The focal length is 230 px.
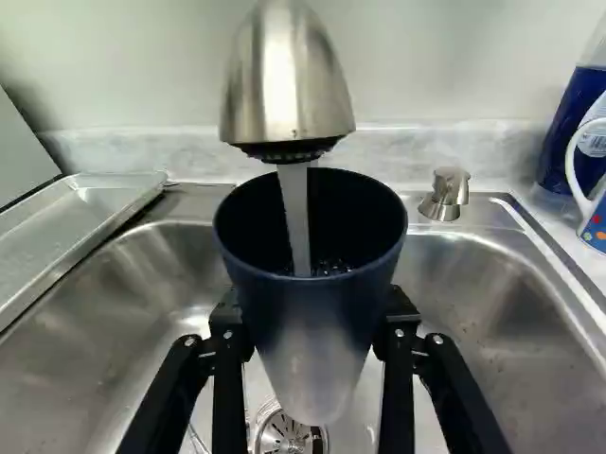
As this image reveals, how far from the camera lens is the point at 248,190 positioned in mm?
109

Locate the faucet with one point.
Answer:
[287,86]

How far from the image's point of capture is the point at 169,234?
33.9 centimetres

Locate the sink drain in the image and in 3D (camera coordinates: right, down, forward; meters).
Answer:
(285, 432), at (-0.036, 0.273, 0.311)

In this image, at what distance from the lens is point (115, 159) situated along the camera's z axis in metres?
0.42

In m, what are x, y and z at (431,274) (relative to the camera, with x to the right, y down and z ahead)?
(0.166, 0.052, 0.311)

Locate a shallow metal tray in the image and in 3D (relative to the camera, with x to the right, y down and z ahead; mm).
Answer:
(80, 227), at (-351, -15, 335)

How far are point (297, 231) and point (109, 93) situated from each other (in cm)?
49.8

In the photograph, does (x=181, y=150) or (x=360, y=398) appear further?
(x=181, y=150)

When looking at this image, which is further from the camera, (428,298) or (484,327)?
(428,298)

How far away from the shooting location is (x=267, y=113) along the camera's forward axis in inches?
2.90

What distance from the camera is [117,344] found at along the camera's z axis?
0.32 meters

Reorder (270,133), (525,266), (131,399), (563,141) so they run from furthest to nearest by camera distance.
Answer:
1. (131,399)
2. (563,141)
3. (525,266)
4. (270,133)

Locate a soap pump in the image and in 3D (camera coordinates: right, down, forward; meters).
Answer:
(446, 195), at (0.171, -0.053, 0.283)

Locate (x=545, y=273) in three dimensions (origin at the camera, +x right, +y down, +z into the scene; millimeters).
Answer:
(241, 38, 226)

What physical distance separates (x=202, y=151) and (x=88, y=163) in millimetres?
253

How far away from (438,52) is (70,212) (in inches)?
24.37

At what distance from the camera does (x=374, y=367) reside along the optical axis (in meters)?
0.35

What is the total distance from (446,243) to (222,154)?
37.5cm

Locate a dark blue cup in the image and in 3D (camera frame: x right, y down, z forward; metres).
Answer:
[312, 332], at (0.001, 0.034, 0.081)

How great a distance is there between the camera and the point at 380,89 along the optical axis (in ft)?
1.07

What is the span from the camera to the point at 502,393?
256 mm
